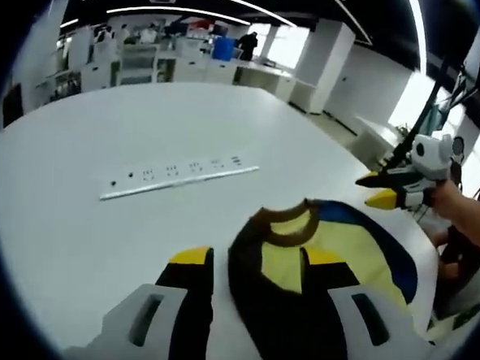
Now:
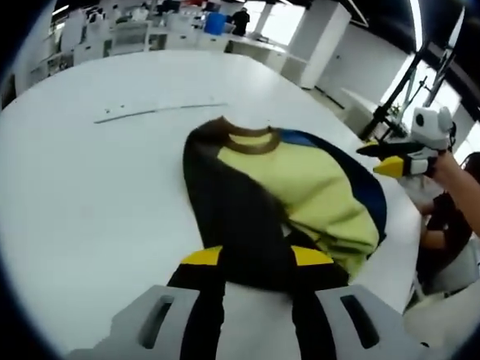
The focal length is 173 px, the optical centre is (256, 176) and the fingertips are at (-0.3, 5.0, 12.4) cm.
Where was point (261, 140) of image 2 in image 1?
[300, 222]
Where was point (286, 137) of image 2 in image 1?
[324, 213]
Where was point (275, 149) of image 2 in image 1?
[316, 232]
